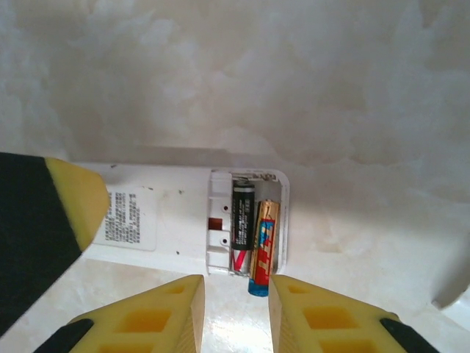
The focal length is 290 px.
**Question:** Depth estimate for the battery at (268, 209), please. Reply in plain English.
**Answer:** It's roughly 13.4 cm from the lens.

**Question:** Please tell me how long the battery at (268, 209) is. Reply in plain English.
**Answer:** Somewhere around 4.5 cm.

